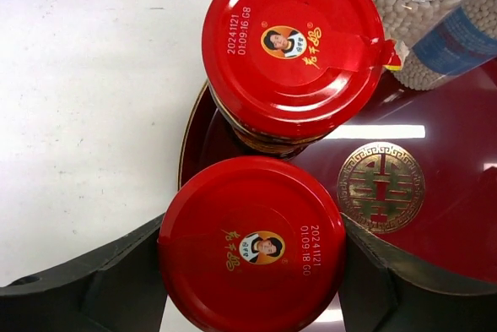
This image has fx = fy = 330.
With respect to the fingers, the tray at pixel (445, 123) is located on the right.
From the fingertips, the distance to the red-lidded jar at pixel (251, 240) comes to 3.6cm.
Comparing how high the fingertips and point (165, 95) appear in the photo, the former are lower.
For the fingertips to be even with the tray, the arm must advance 12.0cm.
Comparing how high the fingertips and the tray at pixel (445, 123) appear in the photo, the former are lower.
